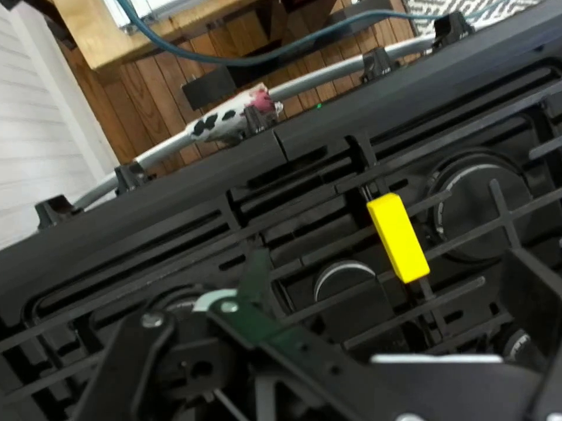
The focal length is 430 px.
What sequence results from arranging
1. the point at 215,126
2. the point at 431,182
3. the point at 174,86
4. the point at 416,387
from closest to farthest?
the point at 416,387 → the point at 431,182 → the point at 215,126 → the point at 174,86

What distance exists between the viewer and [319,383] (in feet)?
0.27

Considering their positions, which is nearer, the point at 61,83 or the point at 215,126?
the point at 215,126

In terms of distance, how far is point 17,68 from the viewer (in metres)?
1.03

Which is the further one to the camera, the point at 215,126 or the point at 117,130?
the point at 117,130

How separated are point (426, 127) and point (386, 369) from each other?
390mm

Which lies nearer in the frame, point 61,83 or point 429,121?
point 429,121

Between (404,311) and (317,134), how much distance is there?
0.651 ft

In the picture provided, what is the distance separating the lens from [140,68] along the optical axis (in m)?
1.33

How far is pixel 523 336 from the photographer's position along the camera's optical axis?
0.48 metres

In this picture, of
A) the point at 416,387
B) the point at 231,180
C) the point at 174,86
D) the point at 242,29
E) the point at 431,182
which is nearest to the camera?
the point at 416,387

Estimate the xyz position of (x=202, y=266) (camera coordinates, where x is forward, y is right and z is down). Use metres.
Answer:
(0.444, -0.079, 0.057)

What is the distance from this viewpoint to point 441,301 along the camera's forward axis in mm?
431

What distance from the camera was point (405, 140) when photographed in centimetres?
44.1

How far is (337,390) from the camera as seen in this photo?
0.08 meters

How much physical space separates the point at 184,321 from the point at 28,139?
3.218 ft

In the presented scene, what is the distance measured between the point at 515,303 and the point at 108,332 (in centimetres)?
43.7

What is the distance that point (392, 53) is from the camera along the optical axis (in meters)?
0.55

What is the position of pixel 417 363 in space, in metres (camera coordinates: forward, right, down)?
(0.095, 0.031, 0.034)

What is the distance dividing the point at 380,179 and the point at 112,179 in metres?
0.31

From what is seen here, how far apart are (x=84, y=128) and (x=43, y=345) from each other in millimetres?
927

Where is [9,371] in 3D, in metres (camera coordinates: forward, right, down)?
(0.446, -0.272, 0.162)

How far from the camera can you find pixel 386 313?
17.17 inches
